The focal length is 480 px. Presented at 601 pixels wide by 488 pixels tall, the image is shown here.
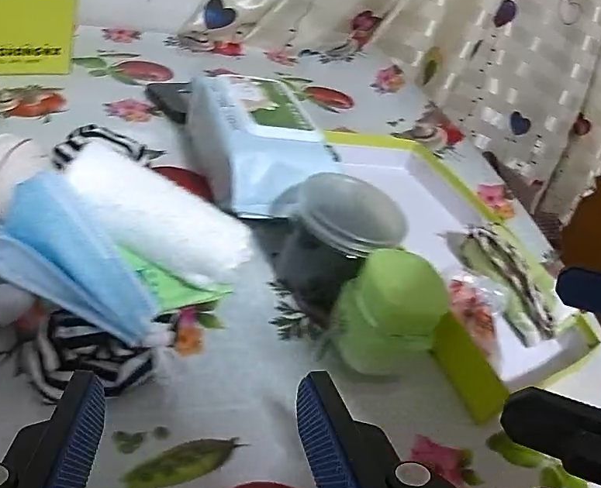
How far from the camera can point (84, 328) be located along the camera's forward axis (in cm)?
19.1

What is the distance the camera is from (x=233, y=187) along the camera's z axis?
29.8 cm

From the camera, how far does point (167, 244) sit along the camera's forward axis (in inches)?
8.82

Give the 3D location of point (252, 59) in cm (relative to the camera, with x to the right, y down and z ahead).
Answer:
(-6.2, -27.2, 66.5)

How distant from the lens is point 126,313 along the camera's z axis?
0.607ft

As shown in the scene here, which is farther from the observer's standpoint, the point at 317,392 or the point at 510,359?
the point at 510,359

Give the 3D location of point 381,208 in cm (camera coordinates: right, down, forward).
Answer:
(5.1, -2.2, 29.7)

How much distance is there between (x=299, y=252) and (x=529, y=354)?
0.203m

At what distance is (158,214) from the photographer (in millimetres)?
222

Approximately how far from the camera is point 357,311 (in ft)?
0.803

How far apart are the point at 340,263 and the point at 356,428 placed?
17.8 centimetres

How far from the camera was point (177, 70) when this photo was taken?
1.782 feet

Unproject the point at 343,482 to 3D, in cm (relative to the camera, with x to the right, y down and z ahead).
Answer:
(1.0, 4.4, 8.2)

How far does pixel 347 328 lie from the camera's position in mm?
252

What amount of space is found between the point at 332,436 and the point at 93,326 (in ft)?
0.460

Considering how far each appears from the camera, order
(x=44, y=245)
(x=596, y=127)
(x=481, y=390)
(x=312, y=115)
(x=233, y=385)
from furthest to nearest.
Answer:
1. (x=596, y=127)
2. (x=312, y=115)
3. (x=481, y=390)
4. (x=233, y=385)
5. (x=44, y=245)

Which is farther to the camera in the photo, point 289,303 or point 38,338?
point 289,303

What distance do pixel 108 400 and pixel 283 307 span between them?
12.2 centimetres

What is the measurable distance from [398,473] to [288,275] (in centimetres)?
22.2

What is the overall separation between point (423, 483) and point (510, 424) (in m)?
0.060

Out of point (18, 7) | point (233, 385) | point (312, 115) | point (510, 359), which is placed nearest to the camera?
point (233, 385)

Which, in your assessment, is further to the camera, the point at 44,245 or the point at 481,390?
the point at 481,390

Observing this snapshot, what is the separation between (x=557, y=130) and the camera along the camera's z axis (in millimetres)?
881
